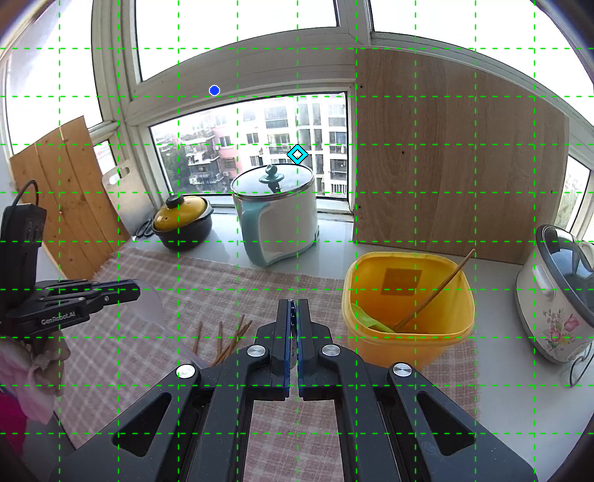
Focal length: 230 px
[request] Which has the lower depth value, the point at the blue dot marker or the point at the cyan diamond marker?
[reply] The point at the blue dot marker
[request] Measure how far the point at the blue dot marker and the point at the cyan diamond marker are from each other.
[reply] About 27.2 centimeters
